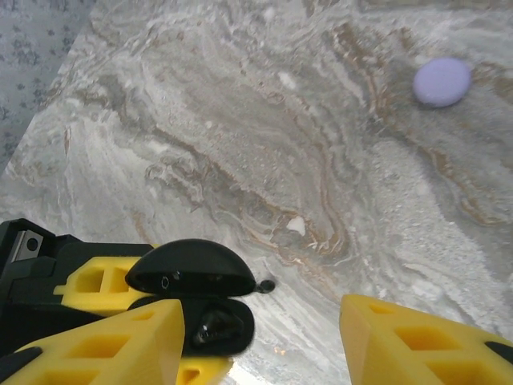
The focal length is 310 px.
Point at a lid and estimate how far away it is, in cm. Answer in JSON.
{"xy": [192, 269], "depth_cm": 10.8}
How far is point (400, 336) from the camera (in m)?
0.07
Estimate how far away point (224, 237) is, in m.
0.36
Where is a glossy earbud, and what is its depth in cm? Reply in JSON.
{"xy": [210, 325], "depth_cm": 11.2}
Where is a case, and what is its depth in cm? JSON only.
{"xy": [228, 317], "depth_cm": 11.5}
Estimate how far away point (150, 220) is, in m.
0.41
